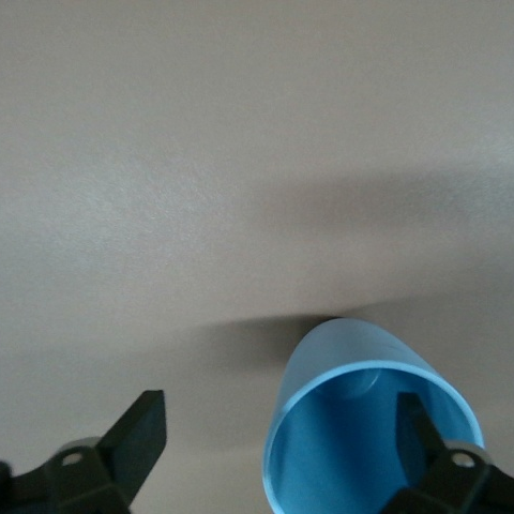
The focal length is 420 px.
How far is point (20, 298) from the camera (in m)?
0.228
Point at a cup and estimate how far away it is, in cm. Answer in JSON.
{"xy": [330, 457], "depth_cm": 18.1}
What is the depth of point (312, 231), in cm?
23.1
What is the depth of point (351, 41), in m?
0.220
